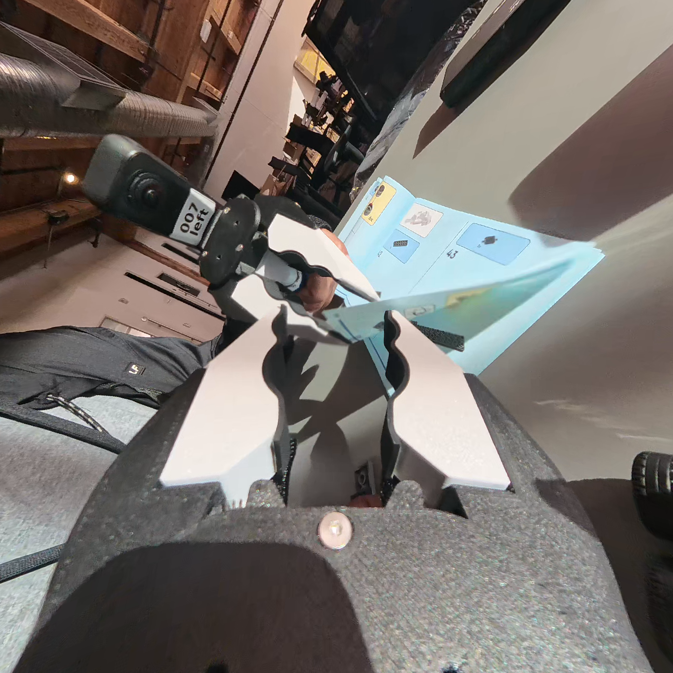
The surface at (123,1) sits 3.5 m from the camera.
